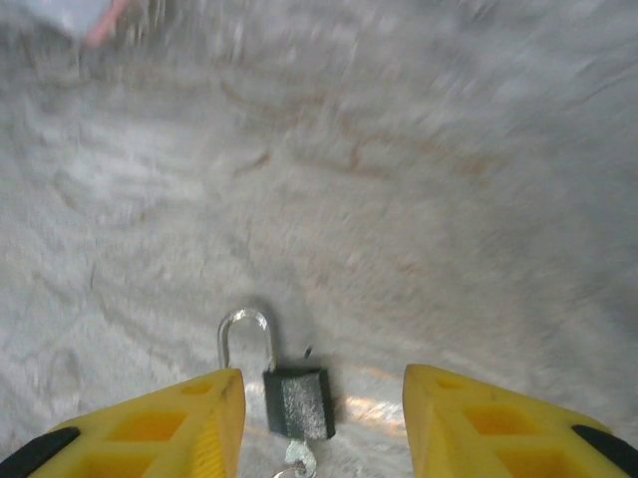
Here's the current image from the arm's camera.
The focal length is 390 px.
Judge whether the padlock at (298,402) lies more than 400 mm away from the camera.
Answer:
nope
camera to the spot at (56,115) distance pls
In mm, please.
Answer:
around 255 mm
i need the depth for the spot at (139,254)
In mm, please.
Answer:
around 222 mm
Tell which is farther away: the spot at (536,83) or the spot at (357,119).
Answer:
the spot at (357,119)
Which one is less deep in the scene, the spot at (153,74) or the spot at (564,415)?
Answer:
the spot at (564,415)
